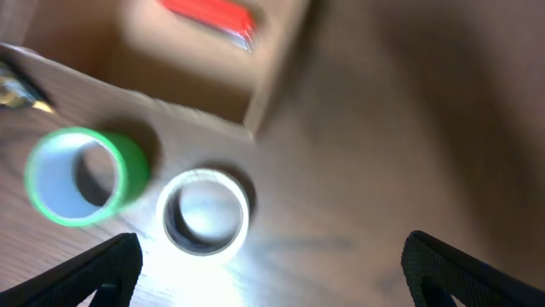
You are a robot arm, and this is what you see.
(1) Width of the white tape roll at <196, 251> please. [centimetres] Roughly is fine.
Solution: 10
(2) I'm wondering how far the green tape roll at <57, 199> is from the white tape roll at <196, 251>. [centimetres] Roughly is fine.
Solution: 14
